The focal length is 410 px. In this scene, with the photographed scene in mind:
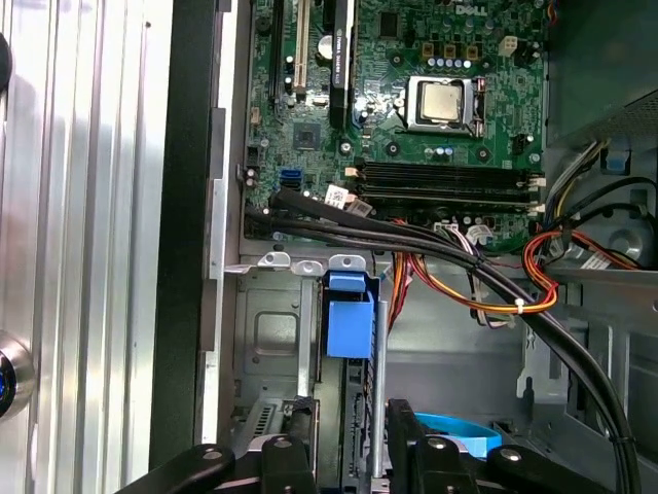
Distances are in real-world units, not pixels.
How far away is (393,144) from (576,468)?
0.270 m

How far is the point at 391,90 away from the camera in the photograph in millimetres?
335

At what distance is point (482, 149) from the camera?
335mm

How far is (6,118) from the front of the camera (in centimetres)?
34.8

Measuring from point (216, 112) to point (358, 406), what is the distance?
15.0 centimetres

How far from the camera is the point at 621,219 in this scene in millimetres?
347

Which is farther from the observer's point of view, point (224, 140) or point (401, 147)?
point (401, 147)

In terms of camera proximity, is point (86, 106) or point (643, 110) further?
point (86, 106)

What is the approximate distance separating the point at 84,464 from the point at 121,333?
0.116 m

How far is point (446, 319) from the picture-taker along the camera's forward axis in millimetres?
348

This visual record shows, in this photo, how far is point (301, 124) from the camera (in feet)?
1.090

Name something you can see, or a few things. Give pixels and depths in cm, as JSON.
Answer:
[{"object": "motherboard", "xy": [411, 93], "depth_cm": 33.1}]

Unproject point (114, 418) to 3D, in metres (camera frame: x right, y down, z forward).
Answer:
(-0.184, 0.142, 0.344)

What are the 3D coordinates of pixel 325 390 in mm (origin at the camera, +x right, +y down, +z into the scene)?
(-2, 66, 194)

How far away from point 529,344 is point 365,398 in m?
0.156

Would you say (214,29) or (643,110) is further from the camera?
(643,110)

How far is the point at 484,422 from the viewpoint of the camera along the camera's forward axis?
1.133 ft

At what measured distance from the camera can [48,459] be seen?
34.2 cm
